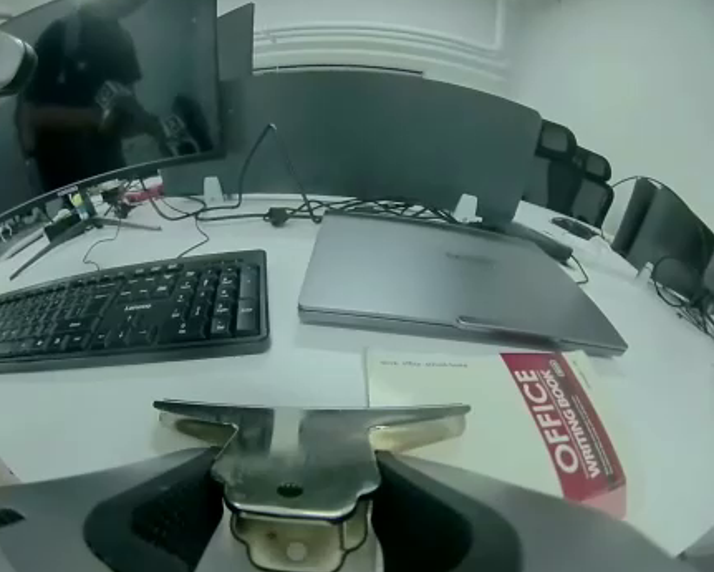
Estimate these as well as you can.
**Where along the depth axis is the point at <414, 295>, counting from the camera? Tell me briefly.**
22.0 centimetres or so.

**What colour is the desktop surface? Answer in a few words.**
White

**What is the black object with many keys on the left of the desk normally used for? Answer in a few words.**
Typing on a computer

**Is the point at <476, 330> nearer to the point the photo was taken from than the point at <209, 194>? (Y/N)**
Y.

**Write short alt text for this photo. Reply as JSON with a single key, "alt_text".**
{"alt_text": "A gripper over a white office desk with a keyboard, a closed laptop, a monitor and a writing book."}

**What's the camera's distance to the point at <294, 355>? Tell me briefly.**
About 17.1 centimetres.

**Pick the nearer of the point @ <299, 473> and the point at <211, 224>. Tell me briefly.**
The point @ <299, 473>, by the look of it.

